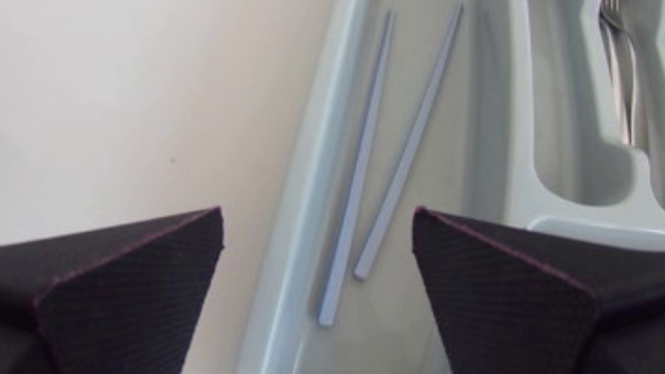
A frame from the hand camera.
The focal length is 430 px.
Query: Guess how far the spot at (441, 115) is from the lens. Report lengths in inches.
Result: 8.4 inches
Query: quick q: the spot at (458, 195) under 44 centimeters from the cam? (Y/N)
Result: Y
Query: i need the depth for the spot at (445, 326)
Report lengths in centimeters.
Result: 9.7 centimeters
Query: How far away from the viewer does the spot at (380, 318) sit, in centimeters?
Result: 17.9 centimeters
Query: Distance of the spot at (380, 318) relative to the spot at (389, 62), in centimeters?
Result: 13.5 centimeters
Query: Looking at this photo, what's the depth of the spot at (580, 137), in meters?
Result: 0.204 meters
